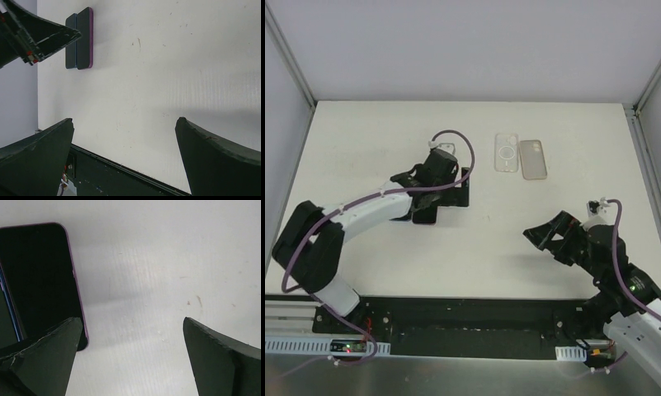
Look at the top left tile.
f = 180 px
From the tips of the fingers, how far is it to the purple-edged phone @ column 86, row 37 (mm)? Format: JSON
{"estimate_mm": 341}
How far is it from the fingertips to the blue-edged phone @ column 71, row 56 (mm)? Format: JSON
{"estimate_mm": 403}
